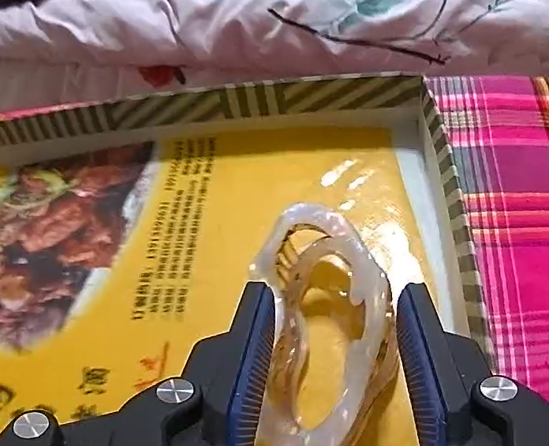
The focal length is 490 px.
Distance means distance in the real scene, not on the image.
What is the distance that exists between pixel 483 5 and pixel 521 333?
37.4cm

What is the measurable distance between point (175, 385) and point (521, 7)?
1.584ft

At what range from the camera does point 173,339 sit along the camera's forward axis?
199mm

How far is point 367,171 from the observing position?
23.8cm

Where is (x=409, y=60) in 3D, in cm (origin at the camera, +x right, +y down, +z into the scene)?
(13.5, -16.3, 45.7)

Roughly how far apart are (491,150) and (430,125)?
44 mm

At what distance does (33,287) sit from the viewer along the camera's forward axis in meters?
0.228

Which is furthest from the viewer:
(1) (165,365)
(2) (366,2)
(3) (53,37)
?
(3) (53,37)

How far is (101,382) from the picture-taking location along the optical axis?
7.51 inches

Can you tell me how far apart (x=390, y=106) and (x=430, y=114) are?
30 millimetres

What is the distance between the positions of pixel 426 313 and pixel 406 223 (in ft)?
0.385

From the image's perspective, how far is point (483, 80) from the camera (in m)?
0.268

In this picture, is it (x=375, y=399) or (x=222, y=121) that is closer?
(x=375, y=399)

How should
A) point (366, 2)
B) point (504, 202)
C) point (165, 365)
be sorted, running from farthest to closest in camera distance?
point (366, 2)
point (504, 202)
point (165, 365)

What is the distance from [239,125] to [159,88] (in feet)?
1.237

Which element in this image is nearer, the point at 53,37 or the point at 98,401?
the point at 98,401

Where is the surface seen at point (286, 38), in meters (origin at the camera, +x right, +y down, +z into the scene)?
(0.010, -0.194, 0.486)

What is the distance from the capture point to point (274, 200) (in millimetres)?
236

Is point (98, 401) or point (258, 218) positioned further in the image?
point (258, 218)

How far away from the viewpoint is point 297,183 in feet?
0.789

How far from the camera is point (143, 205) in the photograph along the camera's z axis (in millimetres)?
249

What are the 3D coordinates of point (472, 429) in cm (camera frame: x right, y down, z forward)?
(3.2, 3.6, 7.3)

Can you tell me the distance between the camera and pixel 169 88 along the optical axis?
1.947ft
